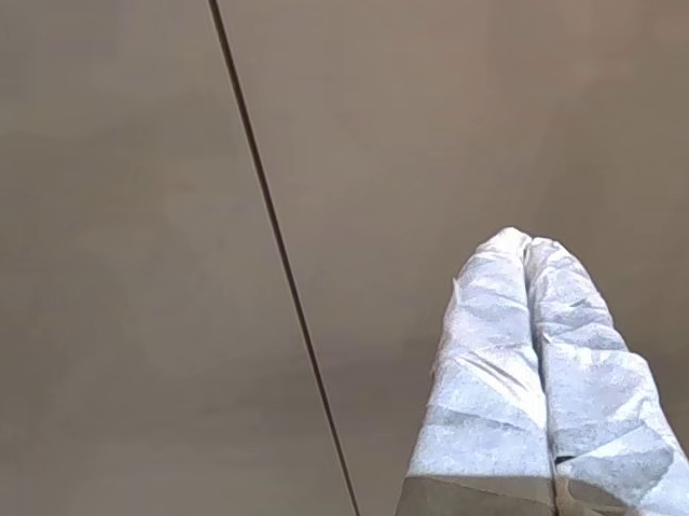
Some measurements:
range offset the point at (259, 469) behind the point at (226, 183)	24.0 cm
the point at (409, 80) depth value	38.7 cm
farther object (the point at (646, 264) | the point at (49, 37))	the point at (646, 264)
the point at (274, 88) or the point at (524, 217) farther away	the point at (524, 217)
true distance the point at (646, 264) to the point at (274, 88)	30.6 cm
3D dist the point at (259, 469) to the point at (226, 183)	34.1 cm
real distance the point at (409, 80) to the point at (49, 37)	17.4 cm
